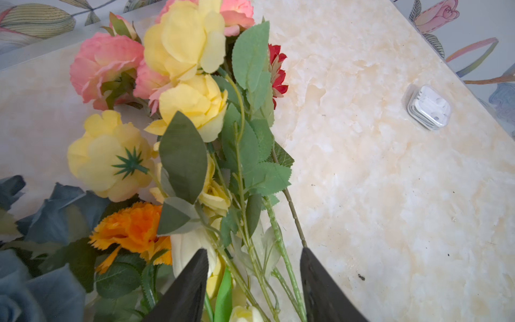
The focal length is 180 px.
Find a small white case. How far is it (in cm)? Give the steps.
Position in the image: (429, 107)
Edge pixels: (418, 122), (441, 96)
Size in pixels = sqrt((441 - 418)^2 + (122 - 96)^2) = 35 px
Real size: about 5.9 cm
Depth = focal length * real size / size in pixels = 180 * 5.9 / 35 = 30.3 cm
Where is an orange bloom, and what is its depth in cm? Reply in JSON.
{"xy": [133, 229], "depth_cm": 12.3}
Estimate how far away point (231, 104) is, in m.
0.13
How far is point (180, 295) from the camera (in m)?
0.07
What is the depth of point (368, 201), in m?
0.24
